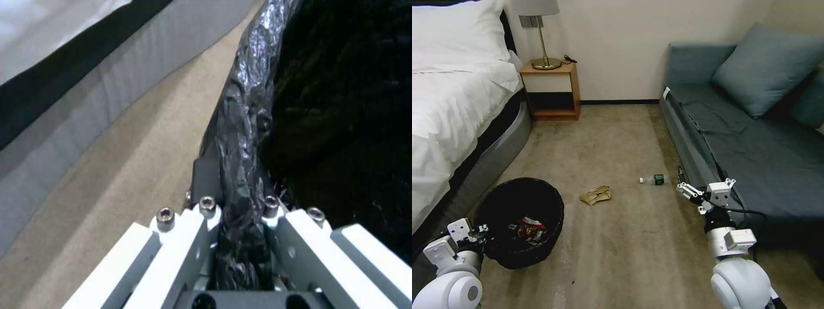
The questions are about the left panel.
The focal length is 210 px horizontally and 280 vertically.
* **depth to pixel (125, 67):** 21.5 in
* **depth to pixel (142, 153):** 22.2 in
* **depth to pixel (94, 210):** 18.7 in
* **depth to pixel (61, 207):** 18.4 in
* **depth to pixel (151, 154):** 22.3 in
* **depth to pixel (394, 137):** 7.7 in
